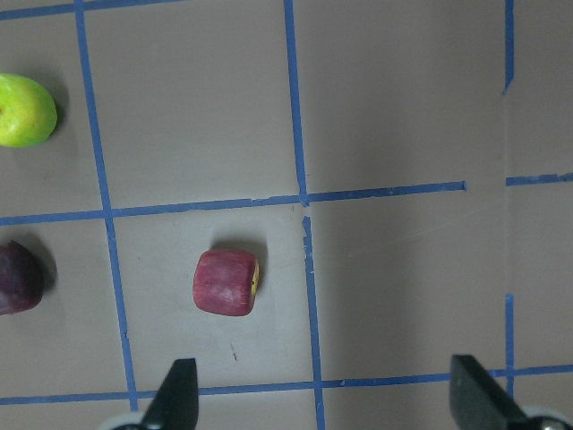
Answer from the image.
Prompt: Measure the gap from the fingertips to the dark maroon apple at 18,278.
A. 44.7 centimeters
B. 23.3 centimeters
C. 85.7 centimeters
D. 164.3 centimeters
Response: A. 44.7 centimeters

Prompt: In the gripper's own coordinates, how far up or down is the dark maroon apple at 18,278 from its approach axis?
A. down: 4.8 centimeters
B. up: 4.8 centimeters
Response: A. down: 4.8 centimeters

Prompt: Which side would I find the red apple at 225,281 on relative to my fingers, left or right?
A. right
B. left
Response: B. left

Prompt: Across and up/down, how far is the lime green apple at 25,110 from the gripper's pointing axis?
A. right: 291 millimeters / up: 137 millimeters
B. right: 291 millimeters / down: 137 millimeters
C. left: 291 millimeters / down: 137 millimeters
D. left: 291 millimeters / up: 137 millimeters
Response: D. left: 291 millimeters / up: 137 millimeters

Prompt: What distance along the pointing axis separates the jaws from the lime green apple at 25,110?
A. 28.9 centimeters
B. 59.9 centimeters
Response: A. 28.9 centimeters

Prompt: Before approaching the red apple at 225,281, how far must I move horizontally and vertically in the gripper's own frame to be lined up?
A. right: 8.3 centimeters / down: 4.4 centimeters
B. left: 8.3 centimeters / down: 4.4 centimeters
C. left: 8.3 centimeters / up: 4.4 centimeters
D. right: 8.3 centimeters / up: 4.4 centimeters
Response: B. left: 8.3 centimeters / down: 4.4 centimeters

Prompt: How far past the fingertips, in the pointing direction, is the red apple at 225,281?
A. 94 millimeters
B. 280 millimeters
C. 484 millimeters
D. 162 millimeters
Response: B. 280 millimeters

